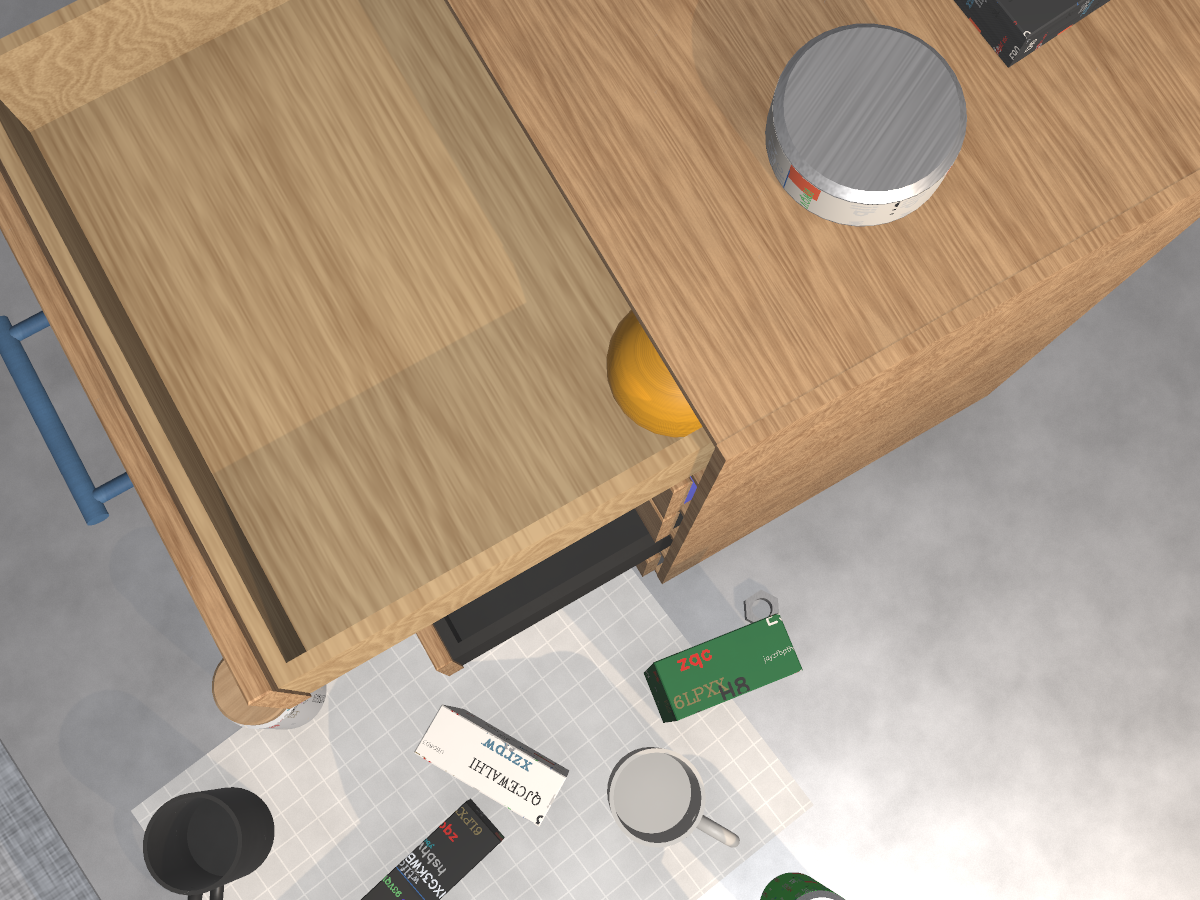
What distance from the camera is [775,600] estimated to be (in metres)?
1.086

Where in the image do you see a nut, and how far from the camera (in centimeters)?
(760, 596), 108.6 centimeters

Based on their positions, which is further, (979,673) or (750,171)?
(979,673)

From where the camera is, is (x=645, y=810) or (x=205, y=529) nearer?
(x=205, y=529)

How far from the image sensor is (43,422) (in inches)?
25.71

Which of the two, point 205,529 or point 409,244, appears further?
point 409,244

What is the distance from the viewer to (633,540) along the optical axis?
996mm

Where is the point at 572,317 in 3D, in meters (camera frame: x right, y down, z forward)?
(-0.014, -0.069, 0.717)

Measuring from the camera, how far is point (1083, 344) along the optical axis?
1145 mm

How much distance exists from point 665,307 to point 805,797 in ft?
1.889

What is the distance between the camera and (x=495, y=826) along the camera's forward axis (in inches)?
41.79

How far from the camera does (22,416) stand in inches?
44.22

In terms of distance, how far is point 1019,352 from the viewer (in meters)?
0.915

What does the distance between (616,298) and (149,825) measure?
527 mm

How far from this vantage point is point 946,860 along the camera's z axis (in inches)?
41.76

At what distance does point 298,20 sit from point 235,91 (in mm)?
52

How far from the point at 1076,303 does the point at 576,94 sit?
0.351 metres

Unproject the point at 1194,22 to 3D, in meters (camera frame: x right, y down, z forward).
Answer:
(0.279, -0.201, 0.648)
